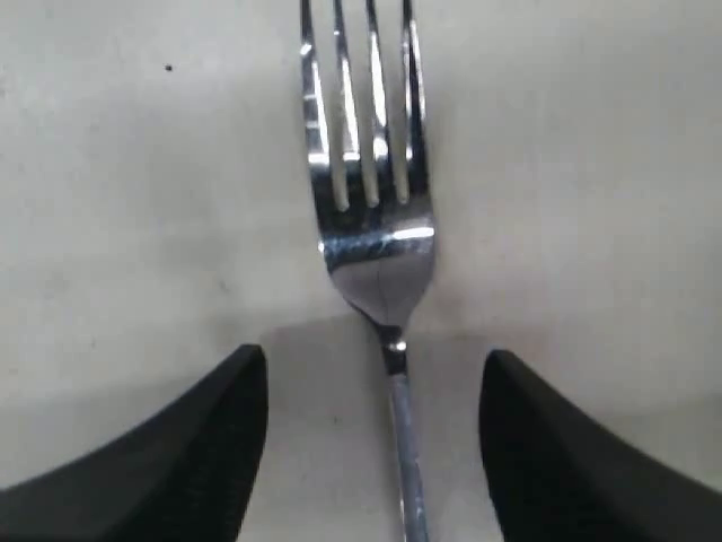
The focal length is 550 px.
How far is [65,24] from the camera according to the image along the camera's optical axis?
0.11 meters

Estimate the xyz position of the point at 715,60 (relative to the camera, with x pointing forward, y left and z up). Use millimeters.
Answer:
(118, -75, 40)

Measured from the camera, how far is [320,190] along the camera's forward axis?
0.12 metres

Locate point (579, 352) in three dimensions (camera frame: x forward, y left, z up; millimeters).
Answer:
(133, -52, -24)

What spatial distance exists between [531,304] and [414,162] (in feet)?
0.14

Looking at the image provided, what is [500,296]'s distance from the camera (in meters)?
0.13

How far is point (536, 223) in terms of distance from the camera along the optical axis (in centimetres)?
12.5

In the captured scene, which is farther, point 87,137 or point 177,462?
point 87,137

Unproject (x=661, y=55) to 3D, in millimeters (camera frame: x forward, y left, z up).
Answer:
(118, -63, 41)

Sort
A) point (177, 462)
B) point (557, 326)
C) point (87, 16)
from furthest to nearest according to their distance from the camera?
point (557, 326) > point (87, 16) > point (177, 462)

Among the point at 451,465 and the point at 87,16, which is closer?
the point at 87,16

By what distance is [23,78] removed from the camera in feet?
0.37

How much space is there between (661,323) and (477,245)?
49 millimetres

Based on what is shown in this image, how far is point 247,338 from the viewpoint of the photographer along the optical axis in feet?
0.42

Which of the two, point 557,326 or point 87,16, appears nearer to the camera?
point 87,16

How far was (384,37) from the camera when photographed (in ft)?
0.38

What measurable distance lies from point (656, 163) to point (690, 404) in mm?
61

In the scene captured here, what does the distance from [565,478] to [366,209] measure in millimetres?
65

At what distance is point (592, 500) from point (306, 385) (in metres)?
0.08

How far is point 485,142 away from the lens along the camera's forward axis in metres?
0.12

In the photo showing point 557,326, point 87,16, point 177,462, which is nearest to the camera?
point 177,462

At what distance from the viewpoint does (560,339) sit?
0.433ft
